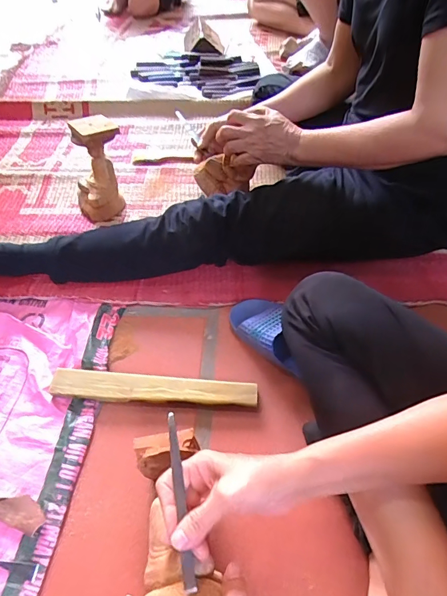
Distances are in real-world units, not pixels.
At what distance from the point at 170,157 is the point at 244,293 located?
462 millimetres

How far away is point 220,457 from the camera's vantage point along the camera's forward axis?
357 mm

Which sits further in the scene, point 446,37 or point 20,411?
point 20,411

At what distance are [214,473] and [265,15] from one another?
1.72m

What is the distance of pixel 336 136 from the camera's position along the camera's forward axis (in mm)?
579

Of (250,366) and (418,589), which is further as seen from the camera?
(250,366)

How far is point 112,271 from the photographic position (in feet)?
2.20

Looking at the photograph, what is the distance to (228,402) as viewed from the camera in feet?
1.73

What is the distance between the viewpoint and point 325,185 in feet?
2.15

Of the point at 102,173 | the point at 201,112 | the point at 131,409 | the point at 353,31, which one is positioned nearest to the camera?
the point at 131,409

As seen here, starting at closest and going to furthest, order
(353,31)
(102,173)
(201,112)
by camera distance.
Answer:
(353,31), (102,173), (201,112)

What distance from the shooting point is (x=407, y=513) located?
36.1 centimetres

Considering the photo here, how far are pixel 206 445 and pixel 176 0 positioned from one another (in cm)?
183.4

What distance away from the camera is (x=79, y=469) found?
48.8 centimetres

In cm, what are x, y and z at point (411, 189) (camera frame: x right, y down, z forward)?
(28.4, -16.4, 58.9)

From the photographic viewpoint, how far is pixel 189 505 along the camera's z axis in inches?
13.99

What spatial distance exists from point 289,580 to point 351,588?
6.4 centimetres

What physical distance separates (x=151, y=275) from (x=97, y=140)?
10.36 inches

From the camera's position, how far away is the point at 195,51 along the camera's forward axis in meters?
1.30

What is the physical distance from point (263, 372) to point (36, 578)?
354 millimetres

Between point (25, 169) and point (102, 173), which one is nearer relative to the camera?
point (102, 173)

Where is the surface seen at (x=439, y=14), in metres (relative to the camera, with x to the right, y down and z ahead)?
(0.253, -0.332, 0.457)

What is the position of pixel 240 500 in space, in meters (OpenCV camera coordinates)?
(0.014, 0.168, 0.324)
